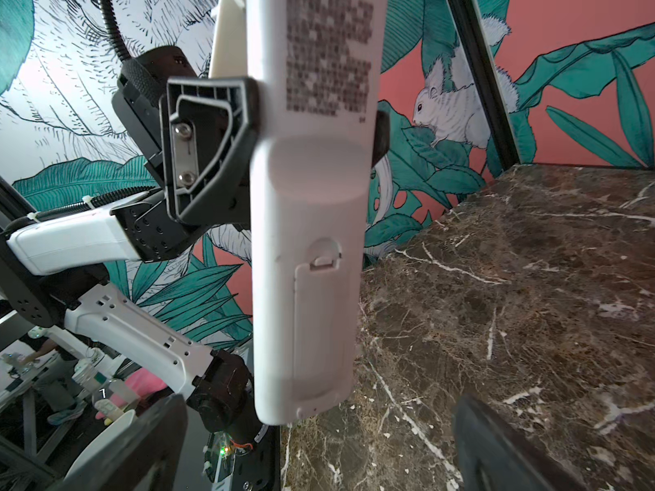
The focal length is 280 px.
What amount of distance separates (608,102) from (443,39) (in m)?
0.34

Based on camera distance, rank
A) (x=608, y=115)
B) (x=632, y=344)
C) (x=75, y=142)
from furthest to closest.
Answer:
1. (x=75, y=142)
2. (x=608, y=115)
3. (x=632, y=344)

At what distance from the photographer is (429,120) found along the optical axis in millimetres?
695

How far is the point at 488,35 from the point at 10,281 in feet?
3.04

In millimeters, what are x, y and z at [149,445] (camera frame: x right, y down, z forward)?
(-48, 50, 70)

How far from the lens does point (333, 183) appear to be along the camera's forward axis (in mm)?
105

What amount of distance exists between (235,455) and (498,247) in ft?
1.84

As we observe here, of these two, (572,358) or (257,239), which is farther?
(572,358)

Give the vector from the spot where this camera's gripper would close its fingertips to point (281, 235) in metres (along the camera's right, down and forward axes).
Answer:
(-0.012, -0.057, 0.008)

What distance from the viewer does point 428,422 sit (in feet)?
1.10

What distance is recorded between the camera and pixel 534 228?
1.618ft

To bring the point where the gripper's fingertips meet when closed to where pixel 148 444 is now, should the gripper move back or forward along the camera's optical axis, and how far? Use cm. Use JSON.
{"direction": "back", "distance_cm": 2.2}

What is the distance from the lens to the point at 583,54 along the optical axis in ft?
1.63

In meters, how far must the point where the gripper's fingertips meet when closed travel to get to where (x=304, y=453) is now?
0.38

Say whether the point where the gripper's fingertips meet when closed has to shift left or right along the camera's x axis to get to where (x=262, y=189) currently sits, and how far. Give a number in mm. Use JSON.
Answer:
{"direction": "left", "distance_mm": 19}

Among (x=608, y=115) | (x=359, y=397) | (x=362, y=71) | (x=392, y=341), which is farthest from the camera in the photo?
(x=608, y=115)

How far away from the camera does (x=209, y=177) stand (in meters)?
0.12

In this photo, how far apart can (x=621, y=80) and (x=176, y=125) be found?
0.67 metres

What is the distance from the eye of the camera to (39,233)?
0.30 metres

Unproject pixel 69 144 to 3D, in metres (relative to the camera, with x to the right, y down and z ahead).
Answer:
(-0.526, -0.192, 0.545)

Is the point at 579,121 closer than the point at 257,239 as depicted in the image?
No

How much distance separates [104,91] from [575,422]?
847 millimetres

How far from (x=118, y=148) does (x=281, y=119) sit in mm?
650

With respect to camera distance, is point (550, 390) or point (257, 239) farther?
point (550, 390)

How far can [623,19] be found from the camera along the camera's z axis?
43.3 cm

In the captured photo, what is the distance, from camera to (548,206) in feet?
1.70

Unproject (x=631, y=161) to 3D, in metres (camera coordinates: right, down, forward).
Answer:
(0.530, -0.138, 0.507)
